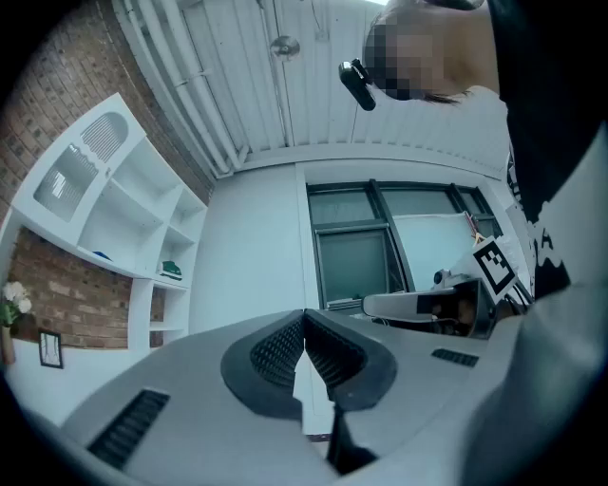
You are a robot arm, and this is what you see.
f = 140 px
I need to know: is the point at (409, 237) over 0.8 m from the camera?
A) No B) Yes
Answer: B)
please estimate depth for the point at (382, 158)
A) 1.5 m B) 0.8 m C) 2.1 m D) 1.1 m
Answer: A)
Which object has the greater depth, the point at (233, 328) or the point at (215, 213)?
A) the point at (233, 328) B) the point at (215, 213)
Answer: B)
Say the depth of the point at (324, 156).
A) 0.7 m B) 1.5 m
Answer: B)
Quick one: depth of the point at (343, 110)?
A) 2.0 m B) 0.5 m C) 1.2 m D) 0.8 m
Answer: C)
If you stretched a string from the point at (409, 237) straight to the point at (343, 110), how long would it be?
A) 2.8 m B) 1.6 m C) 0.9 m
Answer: B)
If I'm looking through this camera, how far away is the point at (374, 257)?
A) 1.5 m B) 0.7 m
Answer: A)
